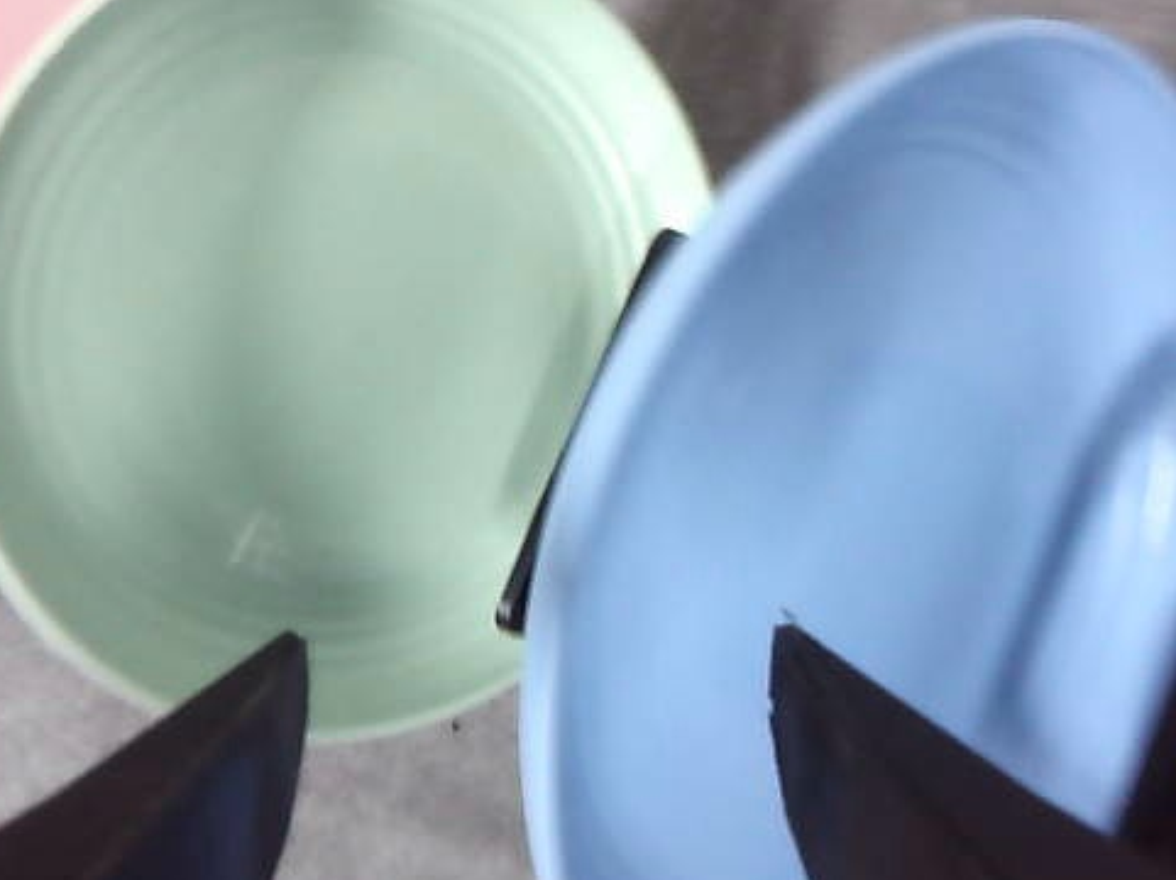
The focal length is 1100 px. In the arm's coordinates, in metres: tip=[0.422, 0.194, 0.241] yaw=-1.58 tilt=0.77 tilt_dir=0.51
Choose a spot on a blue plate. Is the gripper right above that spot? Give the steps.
Blue plate: pixel (930, 407)
Where the gripper would land: (708, 685)
Error right in the picture ≈ 0.033 m
Error up in the picture ≈ 0.055 m
Picture right, in the arm's axes = (cos(yaw), sin(yaw)) = (cos(-1.58), sin(-1.58)) = (-0.009, -1.000)
Picture up, in the arm's axes = (-sin(yaw), cos(yaw)) = (1.000, -0.009)
Move = error right × picture right + error up × picture up = 0.033 × (-0.009, -1.000) + 0.055 × (1.000, -0.009) = (0.055, -0.033) m
Target = tip + move = (0.422, 0.194) + (0.055, -0.033) = (0.477, 0.161) m
Distance to move = √(0.055² + (-0.033)²) = 0.064 m
Lined up (within 0.02 m)? 0.064 ≥ 0.02, so no
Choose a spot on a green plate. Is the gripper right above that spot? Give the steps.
Green plate: pixel (309, 211)
Where the gripper would land: (708, 685)
Error right in the picture ≈ -0.108 m
Error up in the picture ≈ 0.117 m
Picture right, in the arm's axes = (cos(yaw), sin(yaw)) = (cos(-1.58), sin(-1.58)) = (-0.009, -1.000)
Picture up, in the arm's axes = (-sin(yaw), cos(yaw)) = (1.000, -0.009)
Move = error right × picture right + error up × picture up = -0.108 × (-0.009, -1.000) + 0.117 × (1.000, -0.009) = (0.118, 0.107) m
Target = tip + move = (0.422, 0.194) + (0.118, 0.107) = (0.540, 0.301) m
Distance to move = √(0.118² + 0.107²) = 0.159 m
Lined up (within 0.02 m)? 0.159 ≥ 0.02, so no
